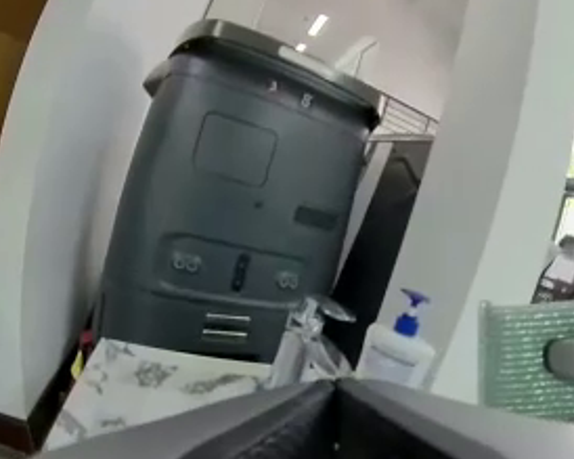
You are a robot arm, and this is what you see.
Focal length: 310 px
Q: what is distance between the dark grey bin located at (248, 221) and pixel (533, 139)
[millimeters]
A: 588
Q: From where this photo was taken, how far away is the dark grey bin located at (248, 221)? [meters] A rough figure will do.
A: 0.67
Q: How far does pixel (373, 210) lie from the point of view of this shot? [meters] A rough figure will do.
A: 1.01
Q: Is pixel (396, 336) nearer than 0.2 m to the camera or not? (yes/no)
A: no
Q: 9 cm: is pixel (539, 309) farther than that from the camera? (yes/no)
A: yes
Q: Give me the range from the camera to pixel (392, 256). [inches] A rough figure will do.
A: 35
